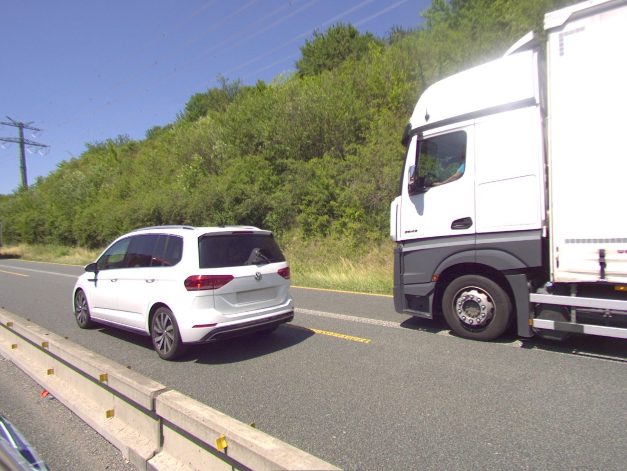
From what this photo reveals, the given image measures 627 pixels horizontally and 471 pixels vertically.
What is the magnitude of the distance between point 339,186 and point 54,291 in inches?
422

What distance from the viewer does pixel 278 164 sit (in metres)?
21.3

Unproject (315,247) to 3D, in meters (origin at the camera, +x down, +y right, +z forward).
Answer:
(0.11, 0.02, 3.55)

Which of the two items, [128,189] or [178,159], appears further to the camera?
[128,189]

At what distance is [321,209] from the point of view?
16.6 metres

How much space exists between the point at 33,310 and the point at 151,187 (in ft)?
75.6

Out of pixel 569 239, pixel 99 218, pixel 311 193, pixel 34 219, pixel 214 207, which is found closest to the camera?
pixel 569 239

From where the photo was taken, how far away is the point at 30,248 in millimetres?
44528

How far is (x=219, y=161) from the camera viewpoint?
23.9m

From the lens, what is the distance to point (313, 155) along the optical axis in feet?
65.3

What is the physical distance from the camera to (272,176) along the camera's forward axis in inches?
777

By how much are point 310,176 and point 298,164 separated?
87 cm

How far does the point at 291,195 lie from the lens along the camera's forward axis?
18336 mm

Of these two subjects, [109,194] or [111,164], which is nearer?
[109,194]

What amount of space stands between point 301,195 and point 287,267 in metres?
14.3

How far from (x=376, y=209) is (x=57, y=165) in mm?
61392

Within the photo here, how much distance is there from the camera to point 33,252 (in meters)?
38.9

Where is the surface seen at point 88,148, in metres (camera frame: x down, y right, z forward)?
(-14.74, -39.15, 68.16)

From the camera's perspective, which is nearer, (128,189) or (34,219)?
(128,189)

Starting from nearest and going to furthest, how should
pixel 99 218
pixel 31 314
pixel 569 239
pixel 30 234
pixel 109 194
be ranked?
pixel 569 239, pixel 31 314, pixel 99 218, pixel 109 194, pixel 30 234

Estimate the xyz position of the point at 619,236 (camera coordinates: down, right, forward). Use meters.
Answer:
(0.01, 3.36, 4.28)

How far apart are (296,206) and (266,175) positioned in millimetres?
2855

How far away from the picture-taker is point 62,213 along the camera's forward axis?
35.4 metres
